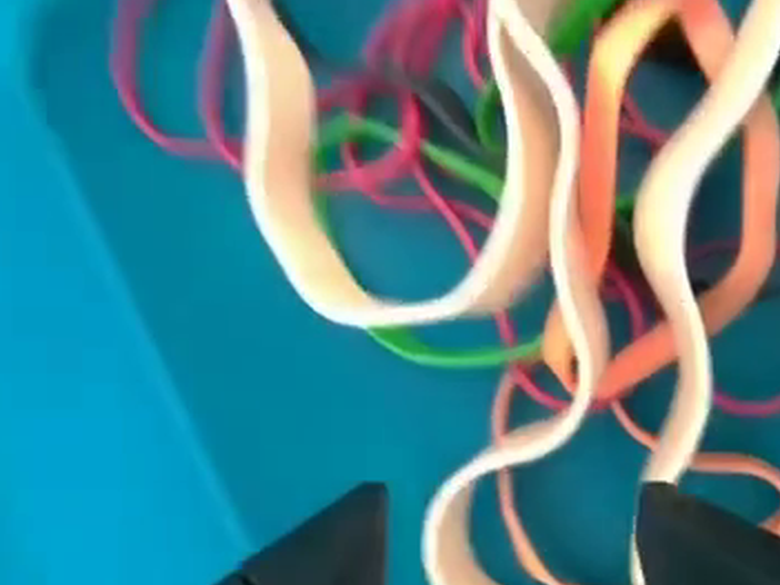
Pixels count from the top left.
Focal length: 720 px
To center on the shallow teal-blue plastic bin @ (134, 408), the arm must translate left.
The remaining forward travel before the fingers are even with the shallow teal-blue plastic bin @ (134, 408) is 0.066 metres.
